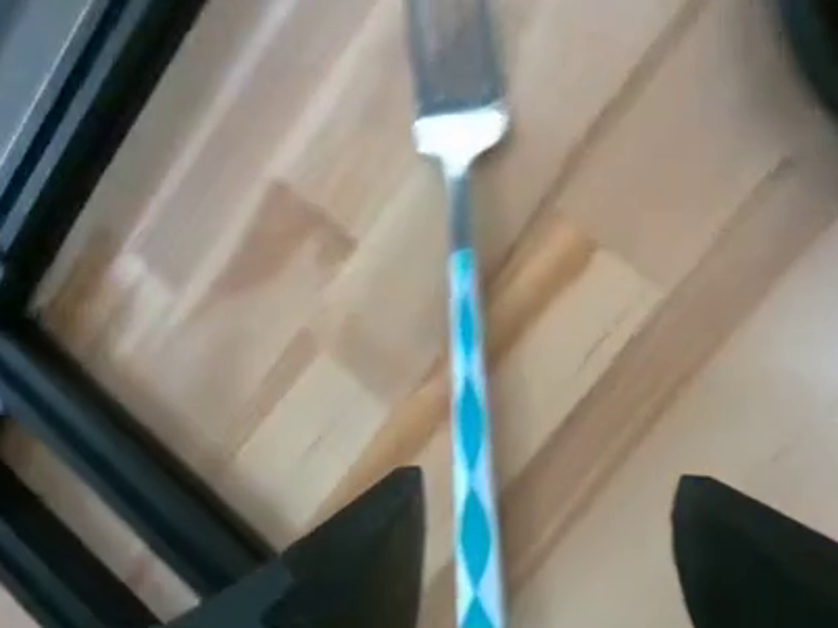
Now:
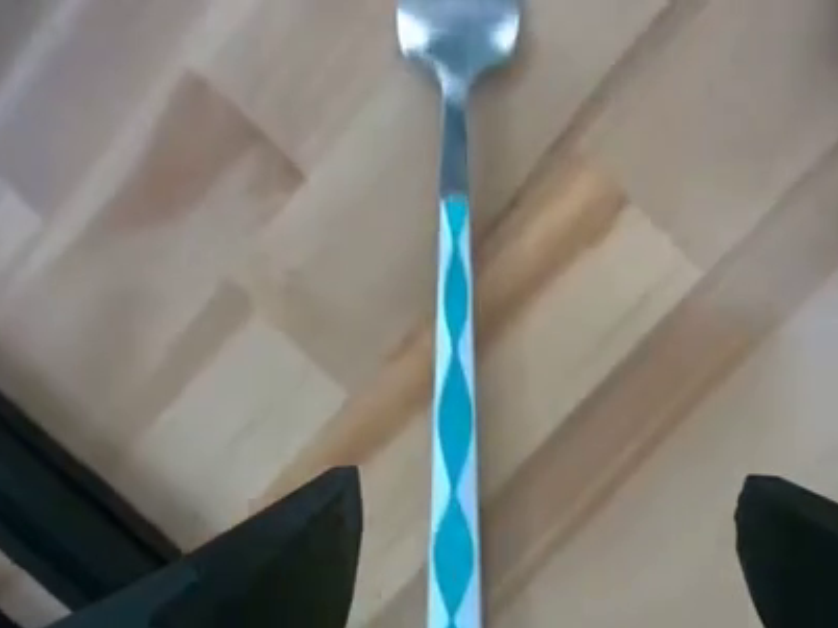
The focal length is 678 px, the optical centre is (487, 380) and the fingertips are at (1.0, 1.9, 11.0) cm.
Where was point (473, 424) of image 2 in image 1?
[486, 429]
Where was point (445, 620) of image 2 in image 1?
[470, 593]
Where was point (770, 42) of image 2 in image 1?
[697, 114]
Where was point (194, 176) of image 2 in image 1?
[278, 251]
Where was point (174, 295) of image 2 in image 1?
[264, 340]
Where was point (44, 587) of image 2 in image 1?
[178, 576]
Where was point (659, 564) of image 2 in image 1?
[651, 543]
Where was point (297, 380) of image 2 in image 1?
[352, 400]
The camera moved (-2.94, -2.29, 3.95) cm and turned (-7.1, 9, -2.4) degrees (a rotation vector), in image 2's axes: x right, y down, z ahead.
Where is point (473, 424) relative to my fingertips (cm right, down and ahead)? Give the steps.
Same point in image 1: (486, 429)
Lens distortion: small
Corrected for the turn = (486, 429) rotated by (7.1, -9, 2.4) degrees = (378, 342)
Shift in x = 378 - 473 = -95 px
Pixels from centre = 378 - 487 = -109 px
Depth = (focal length · move right - pixels from centre · move ahead) / shift = (678 · (-2.94) - (-109) · 3.95) / (-95) = (-1993.32 - (-430.55)) / (-95) = -1562.77 / (-95) = 16.5 cm
Right of the camera = (x - centre x) · depth / focal length = (473 - 487) · 16.5 / 678 = -0.3 cm
Down from the camera = (y - centre y) · depth / focal length = (424 - 380) · 16.5 / 678 = 1.1 cm
Offset = (right, down, depth) - fingertips = (-0.3, 1.1, 16.5) - (1.0, 1.9, 11.0) = (-1.3, -0.8, 5.5) cm
Between the fingers? no
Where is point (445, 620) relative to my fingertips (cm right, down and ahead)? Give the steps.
Same point in image 1: (470, 593)
Lens distortion: small
Corrected for the turn = (470, 593) rotated by (7.1, -9, 2.4) degrees = (357, 503)
Shift in y = 503 - 620 = -117 px
Pixels from centre = 503 - 380 = 123 px
Depth = (focal length · move down - pixels from centre · move ahead) / shift = (678 · (-2.29) - 123 · 3.95) / (-117) = (-1552.62 - 485.85) / (-117) = -2038.47 / (-117) = 17.4 cm
Right of the camera = (x - centre x) · depth / focal length = (445 - 487) · 17.4 / 678 = -1.1 cm
Down from the camera = (y - centre y) · depth / focal length = (620 - 380) · 17.4 / 678 = 6.2 cm
Offset = (right, down, depth) - fingertips = (-1.1, 6.2, 17.4) - (1.0, 1.9, 11.0) = (-2.1, 4.3, 6.4) cm
Between the fingers? no
